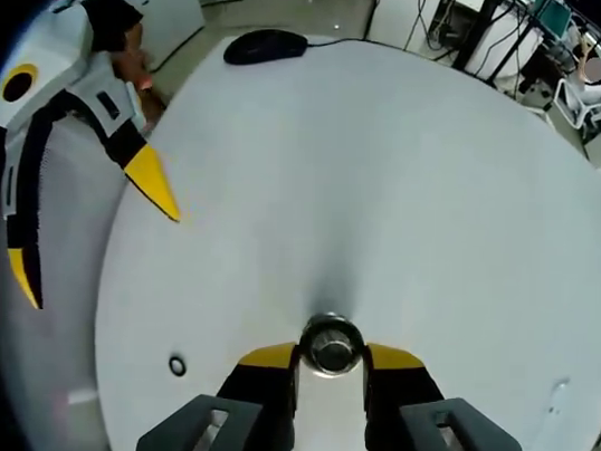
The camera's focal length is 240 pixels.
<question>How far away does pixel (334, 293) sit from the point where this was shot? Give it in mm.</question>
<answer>169 mm</answer>
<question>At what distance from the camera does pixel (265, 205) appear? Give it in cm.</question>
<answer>19.2 cm</answer>
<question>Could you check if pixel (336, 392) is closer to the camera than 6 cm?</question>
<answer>no</answer>
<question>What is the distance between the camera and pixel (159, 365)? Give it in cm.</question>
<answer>15.7 cm</answer>
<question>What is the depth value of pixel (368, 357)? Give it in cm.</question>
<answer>8.5 cm</answer>
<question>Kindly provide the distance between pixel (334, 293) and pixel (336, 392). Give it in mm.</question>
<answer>80 mm</answer>
